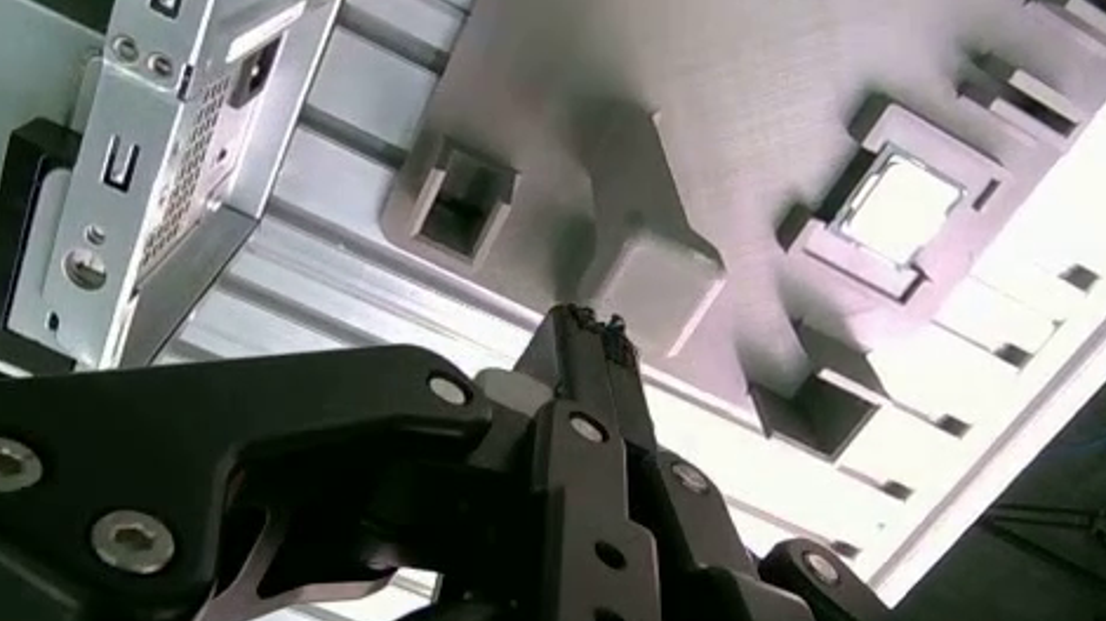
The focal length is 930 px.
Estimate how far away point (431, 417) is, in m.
0.112
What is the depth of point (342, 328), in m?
0.402
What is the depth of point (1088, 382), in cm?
40.1
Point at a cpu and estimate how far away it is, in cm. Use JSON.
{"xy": [904, 208], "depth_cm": 34.5}
